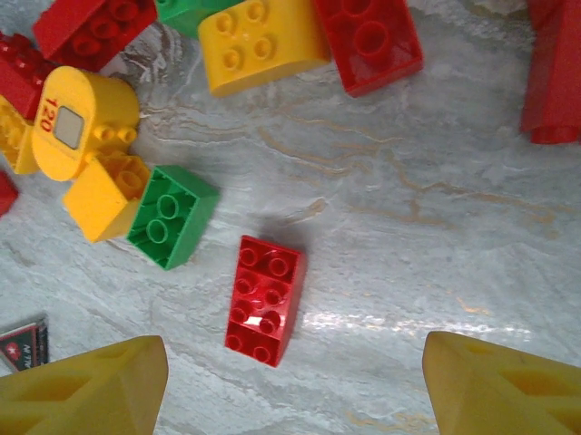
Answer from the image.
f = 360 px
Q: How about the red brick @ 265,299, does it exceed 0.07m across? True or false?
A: false
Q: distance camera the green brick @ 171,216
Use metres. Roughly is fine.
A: The camera is 0.18m from the green brick @ 171,216.
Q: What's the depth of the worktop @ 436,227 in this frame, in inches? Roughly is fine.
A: The worktop @ 436,227 sits about 6in away.
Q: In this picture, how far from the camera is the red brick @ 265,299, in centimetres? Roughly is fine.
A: Roughly 17cm.
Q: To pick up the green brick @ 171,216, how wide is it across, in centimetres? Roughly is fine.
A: 4cm wide.
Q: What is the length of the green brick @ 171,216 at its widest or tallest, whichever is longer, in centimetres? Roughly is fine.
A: Maybe 5cm.
